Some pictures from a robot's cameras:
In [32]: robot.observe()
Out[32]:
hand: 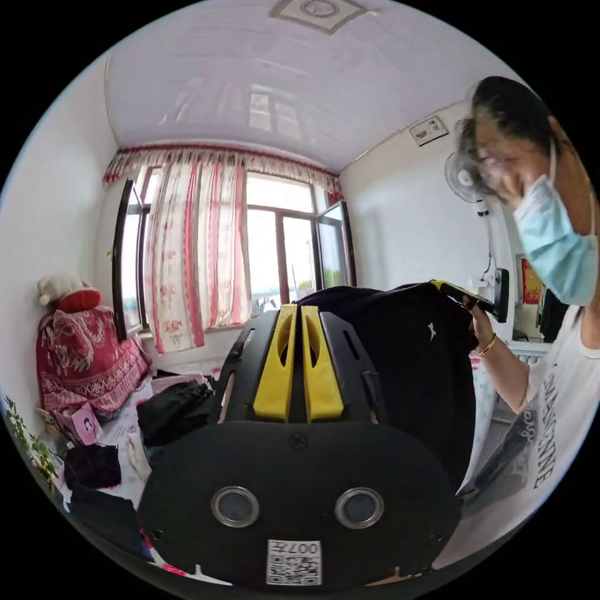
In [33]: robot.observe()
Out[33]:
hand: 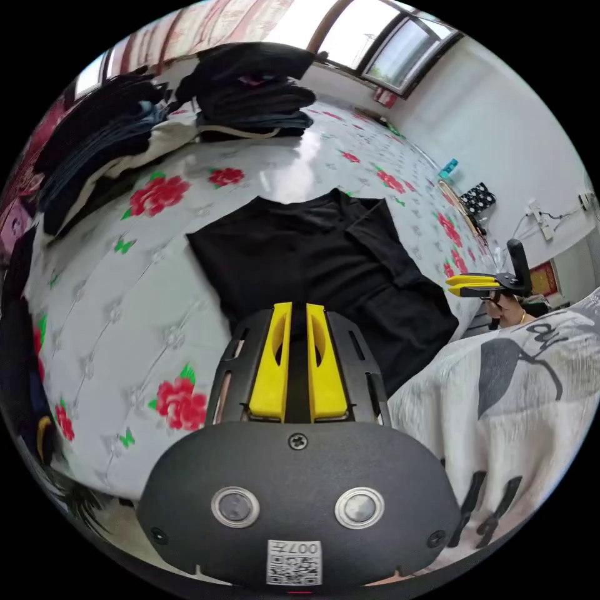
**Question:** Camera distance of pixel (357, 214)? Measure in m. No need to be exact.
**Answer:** 0.4

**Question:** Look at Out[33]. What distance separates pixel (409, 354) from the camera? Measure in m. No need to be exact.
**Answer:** 0.3

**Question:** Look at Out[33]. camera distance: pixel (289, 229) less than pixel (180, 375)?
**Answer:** no

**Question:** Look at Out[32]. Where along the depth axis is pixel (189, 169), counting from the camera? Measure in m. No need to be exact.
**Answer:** 1.5

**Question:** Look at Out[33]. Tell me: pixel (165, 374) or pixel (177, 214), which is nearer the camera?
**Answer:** pixel (165, 374)

